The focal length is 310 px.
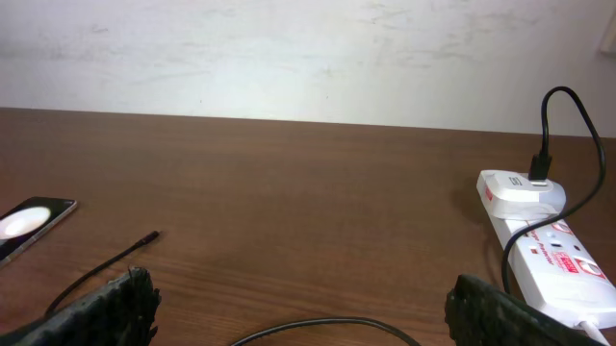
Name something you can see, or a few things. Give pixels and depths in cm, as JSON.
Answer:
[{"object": "socket strip", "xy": [544, 239], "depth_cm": 29.8}]

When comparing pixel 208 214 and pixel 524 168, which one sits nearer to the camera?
pixel 208 214

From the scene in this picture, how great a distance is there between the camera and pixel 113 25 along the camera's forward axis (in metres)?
0.602

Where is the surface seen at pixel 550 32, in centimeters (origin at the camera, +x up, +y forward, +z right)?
(21.7, 48.0, 38.0)

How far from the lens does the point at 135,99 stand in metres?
0.680

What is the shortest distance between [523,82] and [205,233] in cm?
55.6

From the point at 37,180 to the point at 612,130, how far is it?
37.09 inches

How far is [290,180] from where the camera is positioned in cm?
44.9

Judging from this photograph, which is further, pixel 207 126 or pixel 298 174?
pixel 207 126

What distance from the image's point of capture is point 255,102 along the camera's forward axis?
632mm

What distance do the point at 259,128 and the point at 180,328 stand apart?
0.415m

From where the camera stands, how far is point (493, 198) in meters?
0.327

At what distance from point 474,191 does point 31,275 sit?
51.7 centimetres

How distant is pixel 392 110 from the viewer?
1.934 ft

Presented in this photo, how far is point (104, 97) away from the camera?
0.692 meters

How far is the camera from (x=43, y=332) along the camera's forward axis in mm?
58

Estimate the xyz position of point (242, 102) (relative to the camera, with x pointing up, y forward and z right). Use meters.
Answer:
(0.142, 0.638, -0.129)

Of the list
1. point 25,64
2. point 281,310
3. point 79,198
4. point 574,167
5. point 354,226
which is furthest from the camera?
point 25,64
